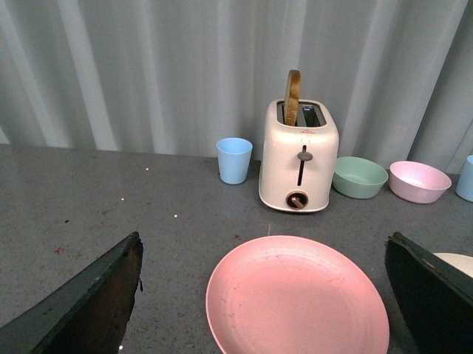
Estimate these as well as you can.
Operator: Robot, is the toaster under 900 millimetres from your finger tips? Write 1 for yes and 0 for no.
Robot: 1
